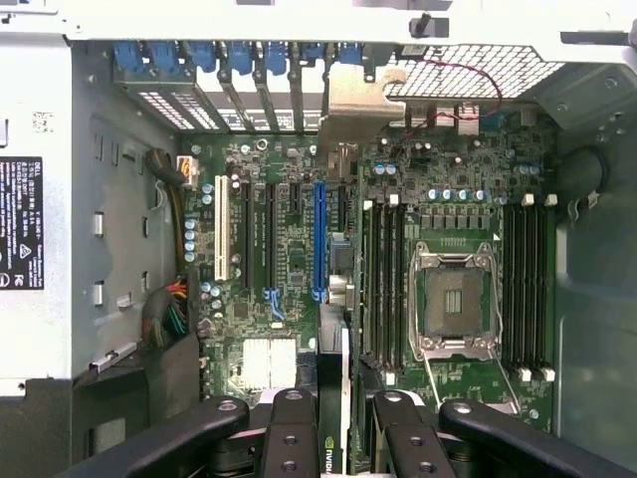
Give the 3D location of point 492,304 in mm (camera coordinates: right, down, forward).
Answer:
(151, 53, 338)

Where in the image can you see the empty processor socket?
(454, 299)

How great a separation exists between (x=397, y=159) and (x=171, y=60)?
194 mm

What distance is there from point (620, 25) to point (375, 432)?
0.243 metres

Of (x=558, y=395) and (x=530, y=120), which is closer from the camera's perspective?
(x=530, y=120)

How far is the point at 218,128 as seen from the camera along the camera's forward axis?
0.321 meters

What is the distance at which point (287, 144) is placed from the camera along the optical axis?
335 millimetres

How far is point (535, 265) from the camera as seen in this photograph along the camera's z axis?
339 mm

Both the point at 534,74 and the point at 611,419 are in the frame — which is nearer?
the point at 534,74

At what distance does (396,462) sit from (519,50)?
0.235 m

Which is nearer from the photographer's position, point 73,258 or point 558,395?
point 73,258

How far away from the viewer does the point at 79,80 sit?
0.639 feet

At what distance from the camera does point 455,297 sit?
0.337 m

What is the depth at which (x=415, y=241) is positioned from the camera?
337 millimetres

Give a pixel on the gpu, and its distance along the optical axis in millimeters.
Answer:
[332,398], 130 millimeters

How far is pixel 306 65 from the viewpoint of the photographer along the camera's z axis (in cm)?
22.6

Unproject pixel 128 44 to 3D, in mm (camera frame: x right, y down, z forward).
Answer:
(-101, -107, 208)

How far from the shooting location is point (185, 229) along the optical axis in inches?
12.98

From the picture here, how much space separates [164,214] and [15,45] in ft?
0.473
